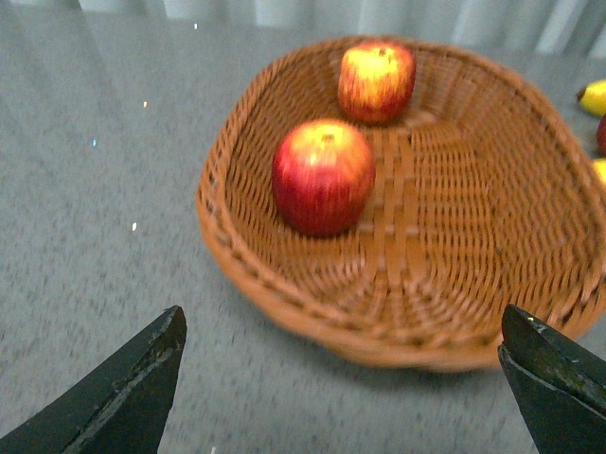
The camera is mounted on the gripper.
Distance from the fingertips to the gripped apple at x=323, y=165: 13.8 centimetres.
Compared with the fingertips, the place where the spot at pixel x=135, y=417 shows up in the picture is lower.
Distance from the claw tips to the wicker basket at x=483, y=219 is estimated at 21.7 centimetres.
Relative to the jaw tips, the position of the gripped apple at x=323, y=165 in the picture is higher.
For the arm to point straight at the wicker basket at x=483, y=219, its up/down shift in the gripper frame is 6.1 centimetres down.
